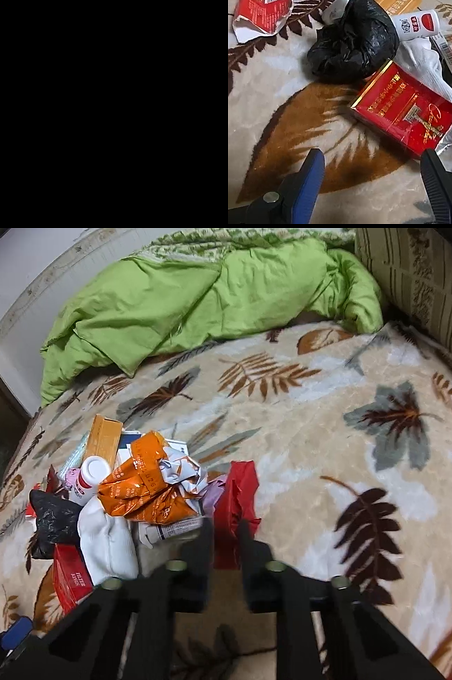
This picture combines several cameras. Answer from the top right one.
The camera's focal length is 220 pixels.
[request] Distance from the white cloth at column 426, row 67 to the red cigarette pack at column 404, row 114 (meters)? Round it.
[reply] 0.06 m.
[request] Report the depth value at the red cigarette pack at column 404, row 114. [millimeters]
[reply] 172 mm.
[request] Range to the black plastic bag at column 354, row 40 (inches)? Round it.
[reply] 7 in.
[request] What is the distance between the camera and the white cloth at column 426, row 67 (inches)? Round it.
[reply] 8 in.
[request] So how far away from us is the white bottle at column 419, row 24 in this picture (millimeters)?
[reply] 220 mm.
